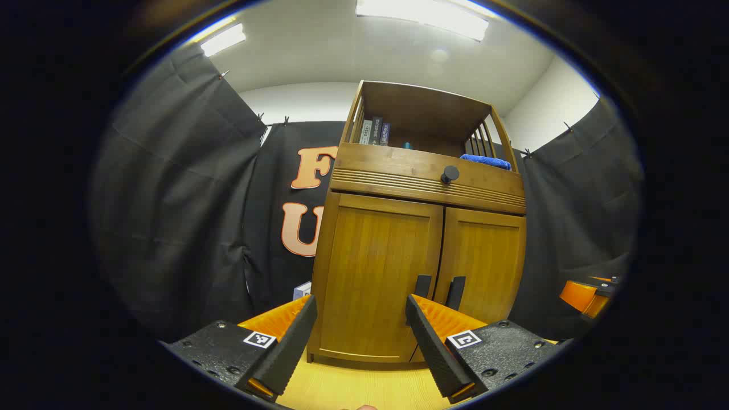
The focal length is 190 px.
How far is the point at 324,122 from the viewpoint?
1090mm

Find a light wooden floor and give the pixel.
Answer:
(364, 387)

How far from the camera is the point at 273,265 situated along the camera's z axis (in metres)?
0.939

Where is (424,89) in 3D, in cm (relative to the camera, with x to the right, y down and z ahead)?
(26.3, -57.9, 58.3)

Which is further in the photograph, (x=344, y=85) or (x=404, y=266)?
(x=344, y=85)

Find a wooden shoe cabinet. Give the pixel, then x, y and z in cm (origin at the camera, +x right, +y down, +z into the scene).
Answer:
(421, 193), at (14.1, -4.1, 41.7)

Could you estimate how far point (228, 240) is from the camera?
791 millimetres

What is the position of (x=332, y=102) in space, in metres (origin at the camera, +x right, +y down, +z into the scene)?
(-0.346, -1.391, 1.737)

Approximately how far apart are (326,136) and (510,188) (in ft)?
3.350

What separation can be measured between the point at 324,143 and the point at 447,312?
1109 millimetres

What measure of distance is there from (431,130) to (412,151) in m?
0.527

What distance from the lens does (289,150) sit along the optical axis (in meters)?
1.062

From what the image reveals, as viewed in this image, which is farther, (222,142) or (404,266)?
(222,142)

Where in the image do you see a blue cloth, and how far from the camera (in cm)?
(487,160), 45.2 cm

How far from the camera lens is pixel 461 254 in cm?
39.3

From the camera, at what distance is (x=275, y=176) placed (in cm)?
103.6

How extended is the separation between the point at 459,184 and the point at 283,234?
0.889 metres

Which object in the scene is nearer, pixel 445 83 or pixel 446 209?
pixel 446 209

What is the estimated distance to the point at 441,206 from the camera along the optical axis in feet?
1.346

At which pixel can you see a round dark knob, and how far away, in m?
[449,173], 0.387 m

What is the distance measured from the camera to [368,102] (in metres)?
0.710
